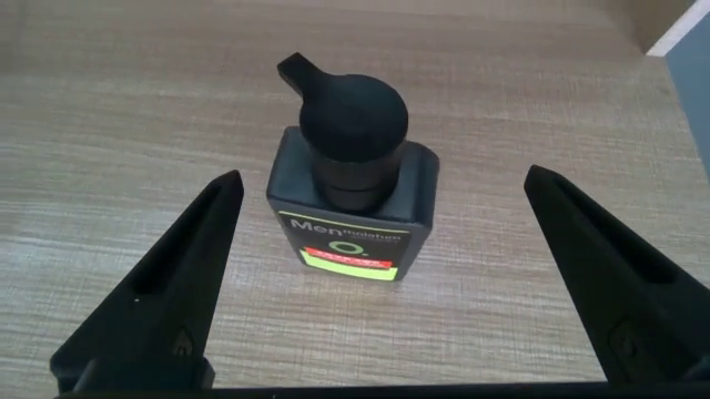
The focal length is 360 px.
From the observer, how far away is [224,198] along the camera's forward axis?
10.4 cm

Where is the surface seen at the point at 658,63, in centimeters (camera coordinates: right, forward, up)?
(24.8, 29.1, 10.9)

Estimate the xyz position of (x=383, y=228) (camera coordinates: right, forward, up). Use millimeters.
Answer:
(11, 137, -12)

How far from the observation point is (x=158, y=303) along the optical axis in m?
0.07

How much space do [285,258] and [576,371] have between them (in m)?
0.18

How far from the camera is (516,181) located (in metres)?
0.25

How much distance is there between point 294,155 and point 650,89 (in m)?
0.30

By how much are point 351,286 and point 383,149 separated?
0.14 m

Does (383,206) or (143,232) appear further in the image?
(143,232)

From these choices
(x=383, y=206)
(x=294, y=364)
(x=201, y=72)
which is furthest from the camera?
(x=201, y=72)

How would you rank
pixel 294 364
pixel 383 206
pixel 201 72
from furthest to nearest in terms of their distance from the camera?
pixel 201 72 → pixel 294 364 → pixel 383 206

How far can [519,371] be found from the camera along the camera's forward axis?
20.0 cm

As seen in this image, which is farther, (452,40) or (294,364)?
(452,40)

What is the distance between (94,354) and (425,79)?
26.8 cm

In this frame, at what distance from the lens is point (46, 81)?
0.27 metres

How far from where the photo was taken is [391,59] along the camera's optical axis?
0.29 m

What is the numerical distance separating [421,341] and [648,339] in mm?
149

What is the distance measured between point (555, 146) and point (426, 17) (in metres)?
0.15

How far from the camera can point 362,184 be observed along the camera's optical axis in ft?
0.37

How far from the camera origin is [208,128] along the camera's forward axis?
260 mm

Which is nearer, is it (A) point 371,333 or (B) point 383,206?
(B) point 383,206

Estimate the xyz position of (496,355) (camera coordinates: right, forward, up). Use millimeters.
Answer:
(81, 204, -89)

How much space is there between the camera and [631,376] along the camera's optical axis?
7.4 cm
